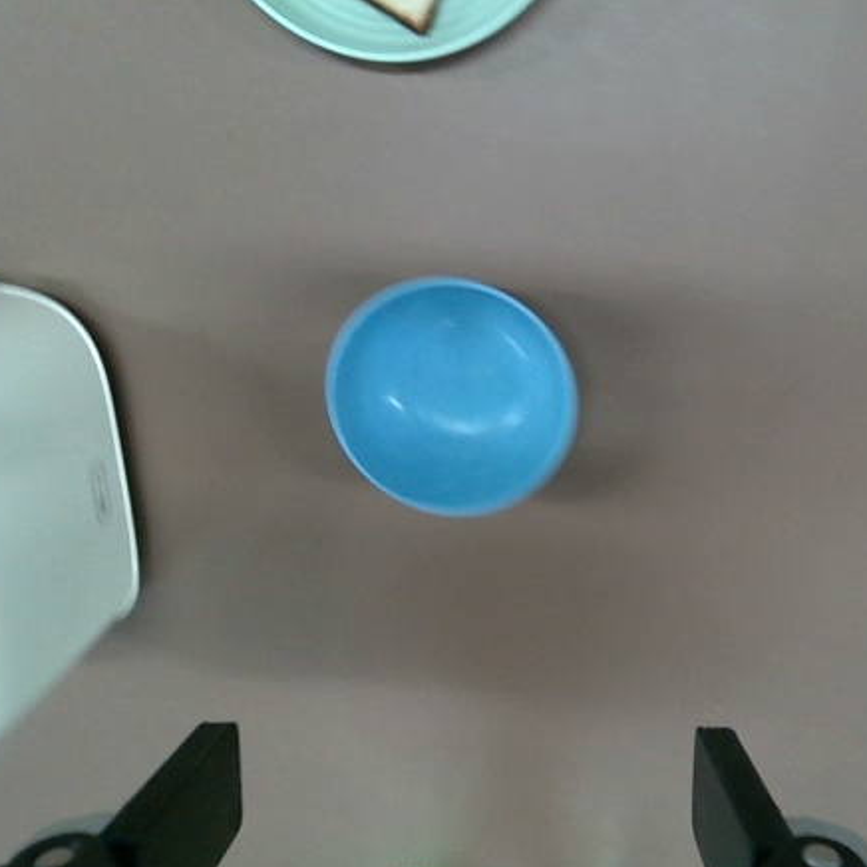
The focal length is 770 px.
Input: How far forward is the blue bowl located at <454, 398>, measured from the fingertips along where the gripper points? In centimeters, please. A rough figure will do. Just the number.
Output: 30
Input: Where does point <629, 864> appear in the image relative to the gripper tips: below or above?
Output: below
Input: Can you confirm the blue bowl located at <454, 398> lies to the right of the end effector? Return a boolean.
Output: false
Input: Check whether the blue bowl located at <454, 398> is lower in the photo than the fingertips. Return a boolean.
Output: false
